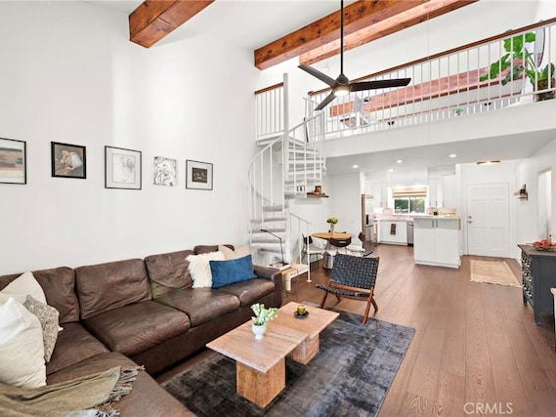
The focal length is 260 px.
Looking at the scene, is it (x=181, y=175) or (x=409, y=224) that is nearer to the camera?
(x=181, y=175)

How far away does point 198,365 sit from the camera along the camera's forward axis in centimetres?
228

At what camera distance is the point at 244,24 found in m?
4.00

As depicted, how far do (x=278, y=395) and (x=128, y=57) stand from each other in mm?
3824

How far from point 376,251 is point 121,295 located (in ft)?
23.2

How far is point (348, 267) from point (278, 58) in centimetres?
380

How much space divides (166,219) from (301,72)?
498 cm

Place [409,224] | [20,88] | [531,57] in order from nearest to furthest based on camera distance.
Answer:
1. [20,88]
2. [531,57]
3. [409,224]

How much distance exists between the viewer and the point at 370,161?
5.34 metres

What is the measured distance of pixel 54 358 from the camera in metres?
1.68

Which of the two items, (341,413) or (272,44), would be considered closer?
(341,413)

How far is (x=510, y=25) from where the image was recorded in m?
4.93

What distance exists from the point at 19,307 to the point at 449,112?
5.96 meters

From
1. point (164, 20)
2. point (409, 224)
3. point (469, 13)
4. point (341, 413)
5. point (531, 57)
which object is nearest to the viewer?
point (341, 413)

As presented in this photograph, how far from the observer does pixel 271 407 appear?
1.80 metres

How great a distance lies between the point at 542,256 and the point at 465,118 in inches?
76.9

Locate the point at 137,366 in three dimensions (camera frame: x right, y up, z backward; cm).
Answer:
(-91, -102, -166)

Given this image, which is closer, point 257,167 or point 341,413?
point 341,413

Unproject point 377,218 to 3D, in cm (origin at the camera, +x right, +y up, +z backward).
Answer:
(368, -36, -964)

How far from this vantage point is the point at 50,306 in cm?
210

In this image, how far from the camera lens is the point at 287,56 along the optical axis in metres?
4.61

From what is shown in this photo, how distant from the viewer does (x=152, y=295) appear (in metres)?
2.86

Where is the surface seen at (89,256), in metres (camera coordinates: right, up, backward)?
(-2.01, -0.51, -2.73)
